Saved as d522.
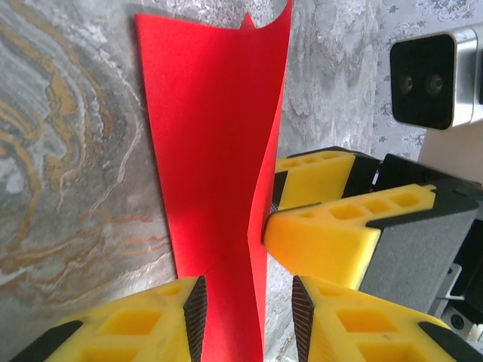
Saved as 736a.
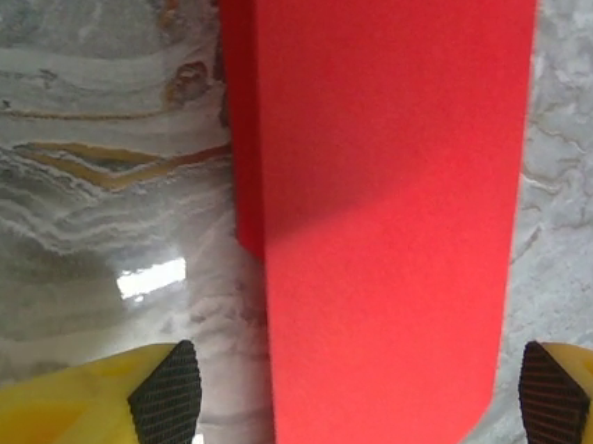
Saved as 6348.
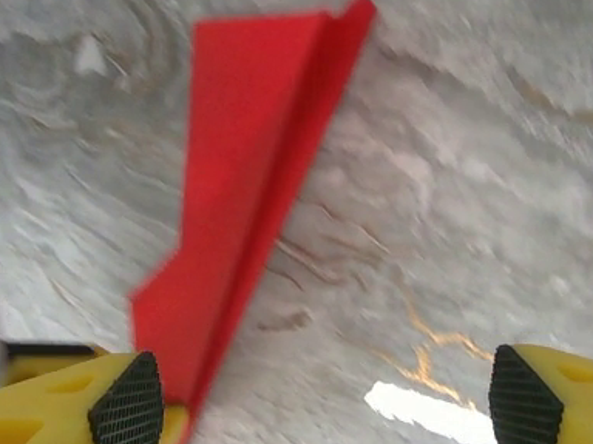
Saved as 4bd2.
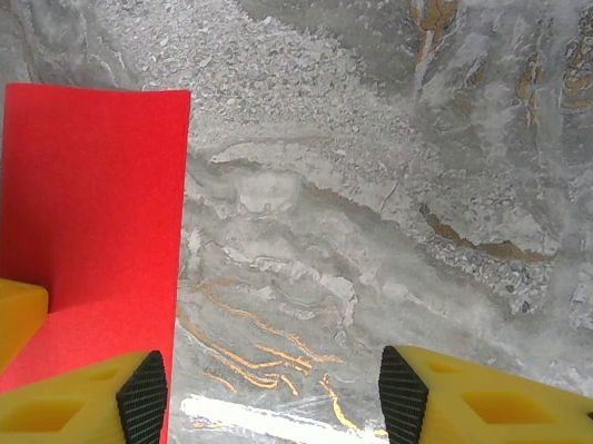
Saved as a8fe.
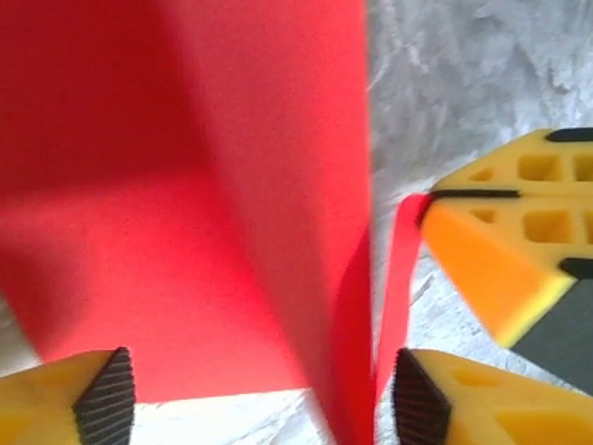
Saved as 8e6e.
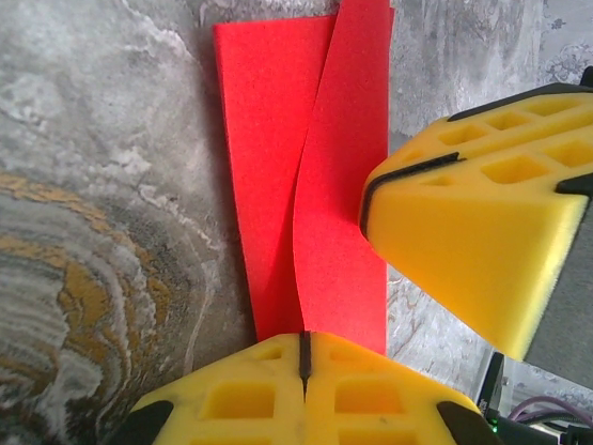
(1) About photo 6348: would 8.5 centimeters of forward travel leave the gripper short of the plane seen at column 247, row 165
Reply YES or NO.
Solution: YES.
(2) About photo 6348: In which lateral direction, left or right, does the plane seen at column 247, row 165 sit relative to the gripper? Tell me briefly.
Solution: Left.
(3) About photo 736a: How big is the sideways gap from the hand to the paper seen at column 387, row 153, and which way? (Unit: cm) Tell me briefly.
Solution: 0.6 centimeters right, approximately.
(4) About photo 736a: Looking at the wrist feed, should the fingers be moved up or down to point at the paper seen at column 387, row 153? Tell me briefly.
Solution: The gripper should go up.
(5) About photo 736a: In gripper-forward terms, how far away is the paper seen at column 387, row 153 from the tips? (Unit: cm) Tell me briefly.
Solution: 3.9 centimeters along the approach axis.
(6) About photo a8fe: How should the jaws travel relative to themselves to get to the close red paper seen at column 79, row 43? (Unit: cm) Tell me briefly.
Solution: Head 2.8 centimeters left, 5.3 centimeters up and 1.5 centimeters forward.
